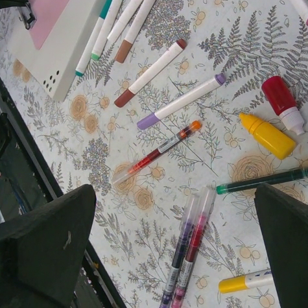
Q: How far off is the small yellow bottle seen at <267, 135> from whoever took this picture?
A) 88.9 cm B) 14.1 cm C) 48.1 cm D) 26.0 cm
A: D
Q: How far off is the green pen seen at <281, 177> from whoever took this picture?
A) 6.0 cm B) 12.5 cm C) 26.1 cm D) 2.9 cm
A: C
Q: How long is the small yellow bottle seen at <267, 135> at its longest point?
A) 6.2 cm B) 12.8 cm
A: A
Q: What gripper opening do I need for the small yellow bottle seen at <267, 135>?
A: 2.1 cm.
